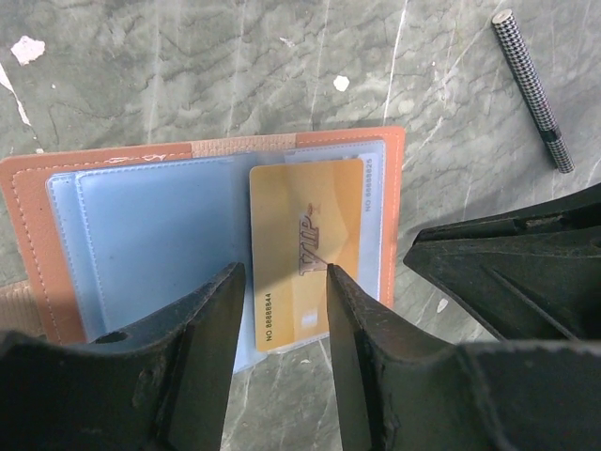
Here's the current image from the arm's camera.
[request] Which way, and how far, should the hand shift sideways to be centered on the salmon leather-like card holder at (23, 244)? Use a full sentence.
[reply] Lining my fingers up with the salmon leather-like card holder at (23, 244) takes a sideways move of 9.3 cm left.
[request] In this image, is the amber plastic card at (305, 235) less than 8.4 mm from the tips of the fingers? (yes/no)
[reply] No.
